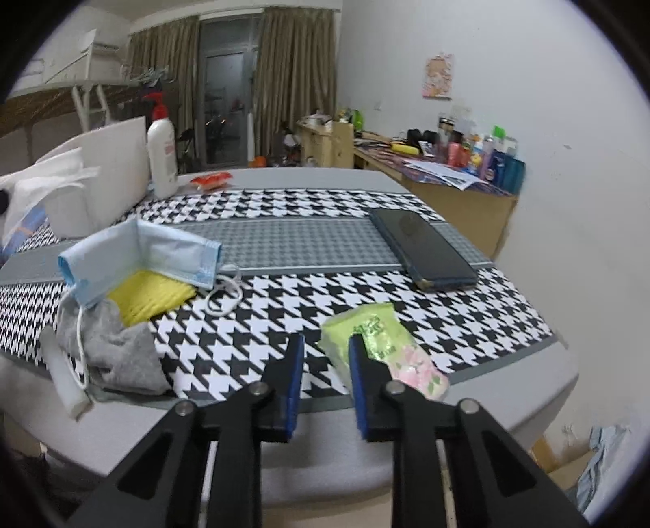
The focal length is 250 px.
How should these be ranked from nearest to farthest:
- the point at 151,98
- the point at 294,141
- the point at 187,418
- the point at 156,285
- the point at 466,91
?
the point at 187,418, the point at 156,285, the point at 151,98, the point at 466,91, the point at 294,141

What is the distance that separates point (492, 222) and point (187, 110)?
393.6cm

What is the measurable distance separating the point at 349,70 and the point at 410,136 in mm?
2235

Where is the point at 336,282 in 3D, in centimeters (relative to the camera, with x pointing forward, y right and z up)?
(21.5, 0.9, -0.5)

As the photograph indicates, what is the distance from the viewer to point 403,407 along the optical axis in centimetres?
7.0

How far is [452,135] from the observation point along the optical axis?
0.891 meters

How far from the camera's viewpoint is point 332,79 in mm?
2825

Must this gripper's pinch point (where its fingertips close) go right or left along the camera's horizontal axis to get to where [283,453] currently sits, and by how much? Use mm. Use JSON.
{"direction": "left", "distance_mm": 22}

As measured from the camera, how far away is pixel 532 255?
715 millimetres

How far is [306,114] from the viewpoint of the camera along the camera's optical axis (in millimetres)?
3150

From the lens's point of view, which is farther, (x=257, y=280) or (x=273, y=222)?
(x=273, y=222)

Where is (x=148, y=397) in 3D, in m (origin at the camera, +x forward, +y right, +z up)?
(0.111, -0.109, -0.074)

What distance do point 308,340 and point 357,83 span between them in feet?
9.871

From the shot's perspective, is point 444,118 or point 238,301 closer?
point 238,301

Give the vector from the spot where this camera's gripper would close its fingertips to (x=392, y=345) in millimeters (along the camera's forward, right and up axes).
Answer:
(6, 37, -3)

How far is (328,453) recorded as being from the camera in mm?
104

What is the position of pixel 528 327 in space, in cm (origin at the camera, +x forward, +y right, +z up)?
(18.1, 20.0, -5.0)

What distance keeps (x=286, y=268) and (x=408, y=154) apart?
965 mm

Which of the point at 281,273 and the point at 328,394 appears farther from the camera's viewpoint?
the point at 281,273

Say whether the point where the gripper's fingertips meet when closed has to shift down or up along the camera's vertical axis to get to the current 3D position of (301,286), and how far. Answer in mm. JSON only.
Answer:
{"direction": "up", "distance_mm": 28}

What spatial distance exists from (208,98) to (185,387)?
4200mm

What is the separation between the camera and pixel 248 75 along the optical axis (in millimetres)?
2686

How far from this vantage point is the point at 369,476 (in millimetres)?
94

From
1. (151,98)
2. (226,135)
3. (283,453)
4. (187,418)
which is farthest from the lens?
(226,135)

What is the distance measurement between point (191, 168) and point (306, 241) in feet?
11.014

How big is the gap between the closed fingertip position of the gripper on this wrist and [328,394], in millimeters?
32

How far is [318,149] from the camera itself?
1796 millimetres
